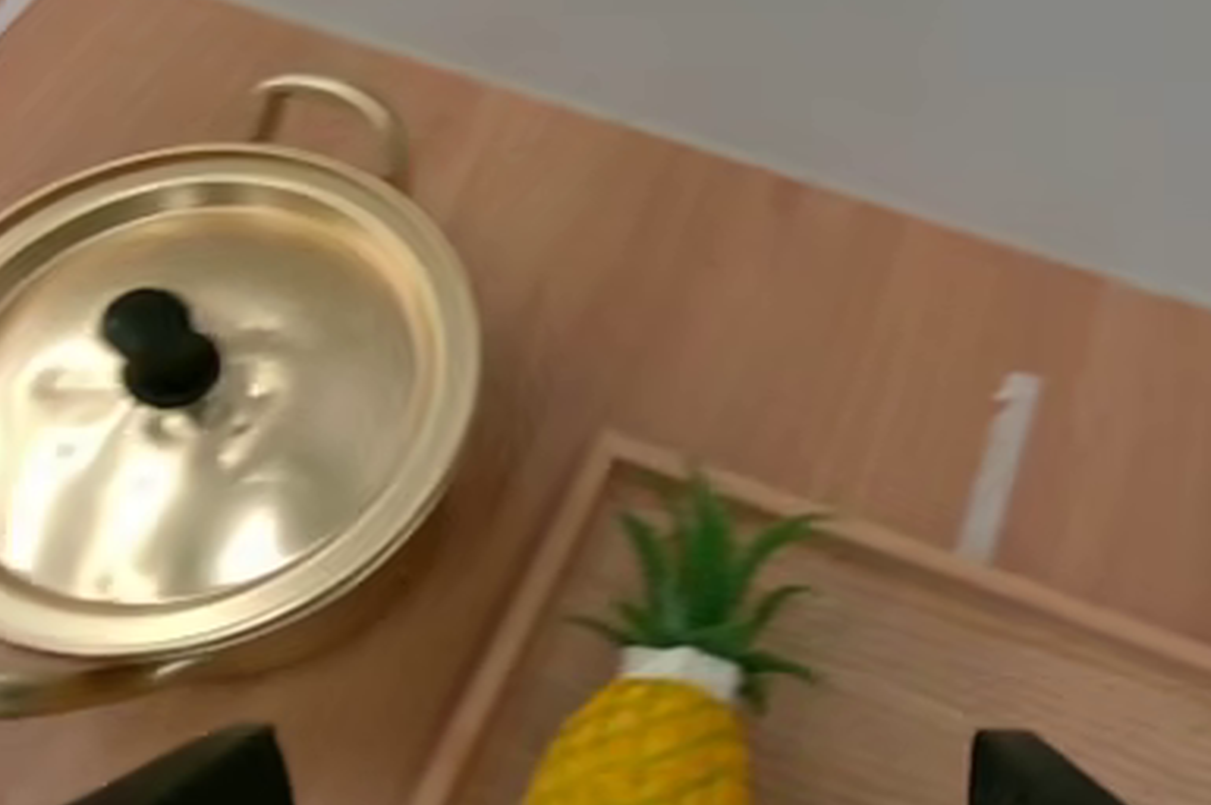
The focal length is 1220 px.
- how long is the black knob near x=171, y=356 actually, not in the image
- 3.4 cm
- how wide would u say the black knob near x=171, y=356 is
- 2.1 cm
